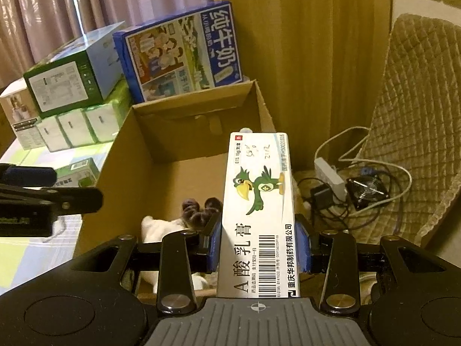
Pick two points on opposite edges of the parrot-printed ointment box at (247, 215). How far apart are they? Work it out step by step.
True size: about 3.4 cm
Edges: (222, 215), (293, 215)
Size in the image = 293 - 222 = 71 px
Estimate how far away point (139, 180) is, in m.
0.419
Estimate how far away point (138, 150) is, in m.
0.438
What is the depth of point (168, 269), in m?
0.072
